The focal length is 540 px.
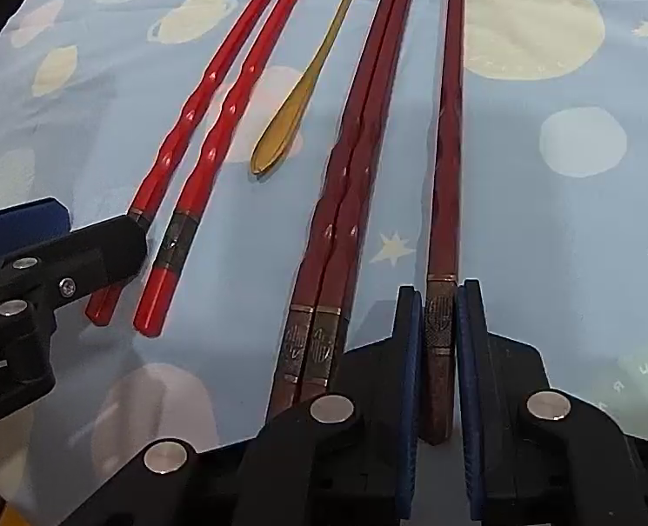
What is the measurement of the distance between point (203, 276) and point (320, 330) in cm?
4.5

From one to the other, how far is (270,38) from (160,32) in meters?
0.070

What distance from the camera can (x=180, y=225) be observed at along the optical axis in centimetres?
16.9

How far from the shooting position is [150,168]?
189mm

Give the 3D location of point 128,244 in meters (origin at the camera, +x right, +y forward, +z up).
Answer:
(-0.061, 0.159, 0.004)

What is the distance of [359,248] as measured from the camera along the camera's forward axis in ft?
0.470

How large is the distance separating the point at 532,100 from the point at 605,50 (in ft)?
0.103

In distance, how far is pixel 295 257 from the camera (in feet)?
0.497

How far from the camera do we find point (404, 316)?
0.359ft

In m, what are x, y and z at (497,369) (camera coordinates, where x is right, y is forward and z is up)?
(0.029, 0.090, -0.019)

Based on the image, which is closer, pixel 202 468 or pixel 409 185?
pixel 202 468

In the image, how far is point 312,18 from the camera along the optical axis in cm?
19.3

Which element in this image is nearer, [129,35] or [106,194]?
[106,194]

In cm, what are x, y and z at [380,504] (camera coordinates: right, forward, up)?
(0.6, 7.1, -3.4)

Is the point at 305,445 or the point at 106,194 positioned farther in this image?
the point at 106,194

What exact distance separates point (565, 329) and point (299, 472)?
7.6cm

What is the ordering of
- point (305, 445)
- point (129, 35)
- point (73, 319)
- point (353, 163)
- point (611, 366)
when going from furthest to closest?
point (129, 35) > point (73, 319) > point (353, 163) > point (611, 366) > point (305, 445)

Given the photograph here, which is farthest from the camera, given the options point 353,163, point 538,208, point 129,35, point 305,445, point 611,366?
point 129,35

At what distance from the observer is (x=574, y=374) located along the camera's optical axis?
0.366ft

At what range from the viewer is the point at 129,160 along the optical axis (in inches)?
7.72

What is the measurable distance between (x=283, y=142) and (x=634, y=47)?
11.6cm

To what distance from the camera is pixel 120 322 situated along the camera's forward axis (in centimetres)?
16.5

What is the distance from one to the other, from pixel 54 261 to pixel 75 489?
0.074 meters
